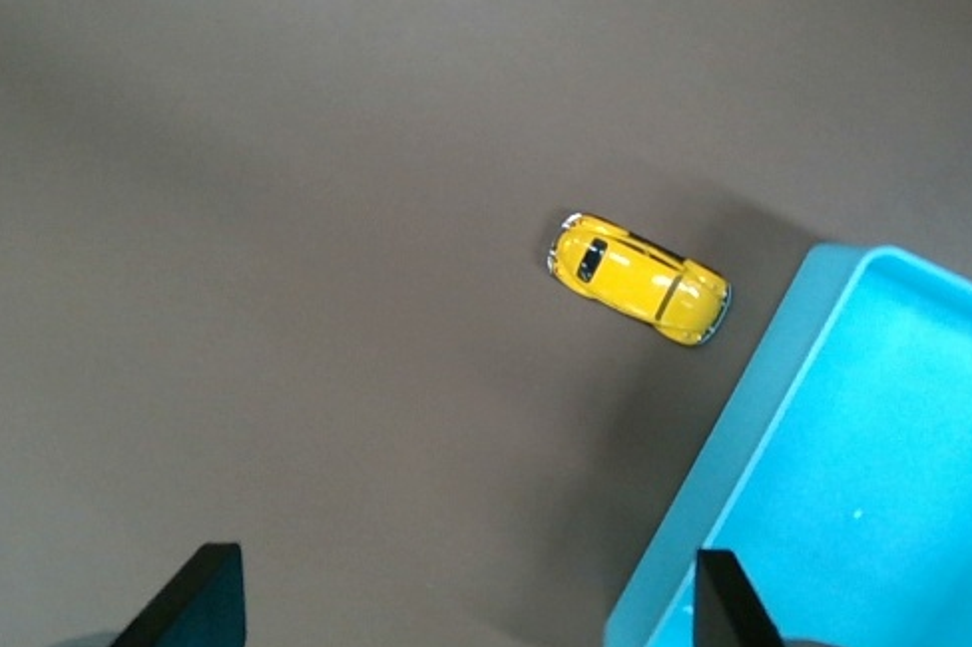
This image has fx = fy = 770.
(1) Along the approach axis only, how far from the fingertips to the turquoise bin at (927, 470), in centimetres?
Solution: 31.4 centimetres in the pointing direction.
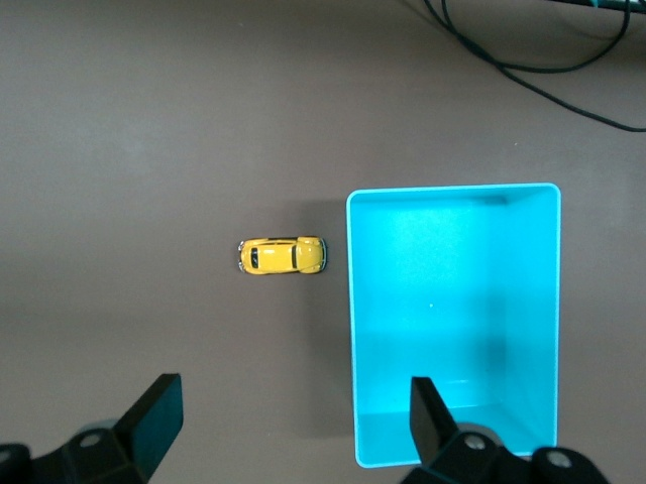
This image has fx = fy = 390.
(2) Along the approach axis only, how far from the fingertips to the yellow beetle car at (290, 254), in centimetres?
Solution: 32.5 centimetres in the pointing direction.
